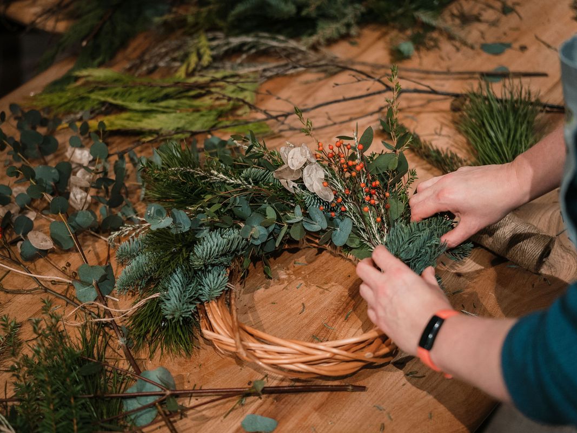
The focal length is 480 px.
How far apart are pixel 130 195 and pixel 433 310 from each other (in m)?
0.83

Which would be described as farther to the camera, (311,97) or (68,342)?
(311,97)

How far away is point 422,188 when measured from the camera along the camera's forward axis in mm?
924

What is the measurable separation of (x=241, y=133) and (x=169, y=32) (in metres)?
0.64

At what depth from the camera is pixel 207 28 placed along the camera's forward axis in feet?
5.27

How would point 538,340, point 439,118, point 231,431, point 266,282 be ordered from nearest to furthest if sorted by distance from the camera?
point 538,340 → point 231,431 → point 266,282 → point 439,118

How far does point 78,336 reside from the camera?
3.12 ft

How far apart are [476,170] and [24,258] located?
3.18 feet

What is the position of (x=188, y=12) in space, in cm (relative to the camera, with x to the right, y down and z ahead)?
(-35, -70, 165)

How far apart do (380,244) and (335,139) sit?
477mm

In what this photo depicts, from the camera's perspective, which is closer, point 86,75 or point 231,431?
point 231,431

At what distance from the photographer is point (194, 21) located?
158 cm

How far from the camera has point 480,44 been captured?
149cm

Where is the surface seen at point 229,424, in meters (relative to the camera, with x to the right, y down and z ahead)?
(-0.10, 0.36, 0.82)

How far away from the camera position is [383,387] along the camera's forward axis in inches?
33.6

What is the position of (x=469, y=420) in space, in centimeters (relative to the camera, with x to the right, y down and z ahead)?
(30, 34, 81)

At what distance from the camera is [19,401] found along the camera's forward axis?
2.62 feet

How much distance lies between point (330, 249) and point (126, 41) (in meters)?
1.14

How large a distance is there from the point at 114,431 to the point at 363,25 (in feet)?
4.66

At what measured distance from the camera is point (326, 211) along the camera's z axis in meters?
0.94

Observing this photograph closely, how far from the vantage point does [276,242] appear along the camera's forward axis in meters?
0.95

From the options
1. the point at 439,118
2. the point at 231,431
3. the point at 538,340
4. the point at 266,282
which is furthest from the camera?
the point at 439,118
